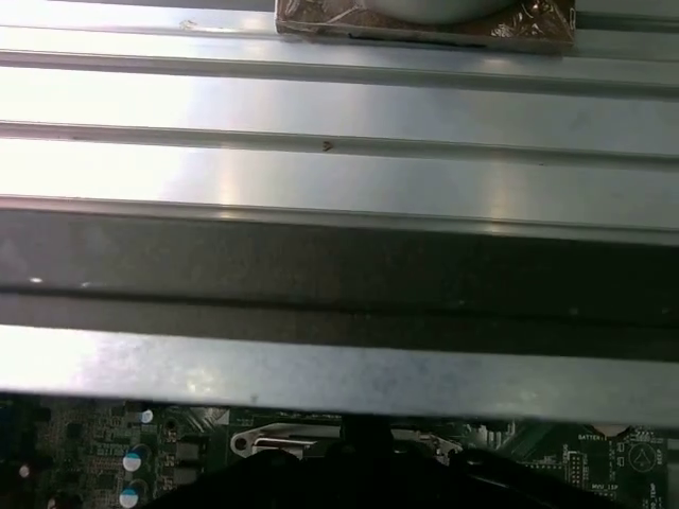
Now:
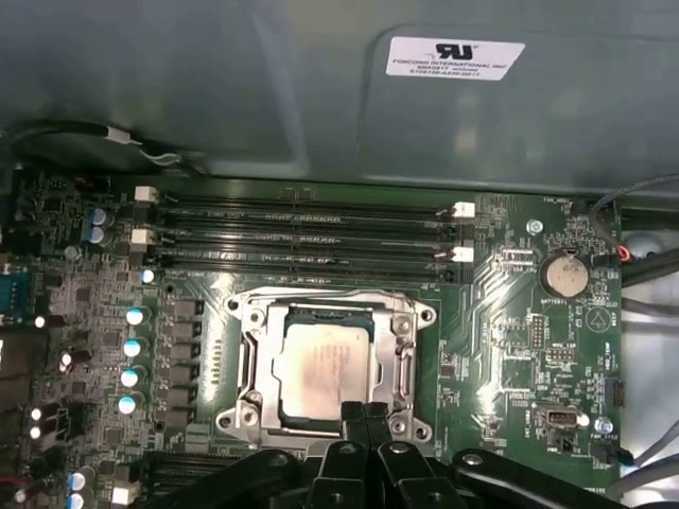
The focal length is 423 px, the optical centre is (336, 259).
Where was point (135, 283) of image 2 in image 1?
[132, 419]
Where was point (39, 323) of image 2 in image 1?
[23, 472]
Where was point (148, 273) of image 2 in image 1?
[146, 413]
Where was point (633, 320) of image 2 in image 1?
[678, 450]
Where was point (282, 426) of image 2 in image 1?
out of view
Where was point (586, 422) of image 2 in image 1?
out of view
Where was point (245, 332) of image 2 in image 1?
hidden
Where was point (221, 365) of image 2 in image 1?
out of view
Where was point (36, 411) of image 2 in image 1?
out of view
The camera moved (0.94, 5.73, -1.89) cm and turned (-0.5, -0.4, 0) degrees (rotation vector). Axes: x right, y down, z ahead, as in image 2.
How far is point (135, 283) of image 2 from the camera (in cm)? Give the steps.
Match in image 1: (132, 419)
Lens distortion: small
Without the rotation = (132, 419) rotated by (0.5, 0.4, 0) degrees = (136, 414)
Disparity in y = 414 - 283 = 131 px
Pixels from centre = 414 - 259 = 155 px
Depth = (focal length * move down - pixels from centre * move ahead) / disparity = (423 * 5.73 - 155 * (-1.89)) / 131 = (2423.79 - (-292.95)) / 131 = 2716.74 / 131 = 20.7 cm
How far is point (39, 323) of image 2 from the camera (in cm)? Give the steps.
Match in image 1: (23, 472)
Lens distortion: small
Without the rotation = (23, 472) rotated by (0.5, 0.4, 0) degrees = (29, 466)
Disparity in y = 466 - 323 = 143 px
Pixels from centre = 466 - 259 = 207 px
Depth = (focal length * move down - pixels from centre * move ahead) / disparity = (423 * 5.73 - 207 * (-1.89)) / 143 = (2423.79 - (-391.23)) / 143 = 2815.02 / 143 = 19.7 cm
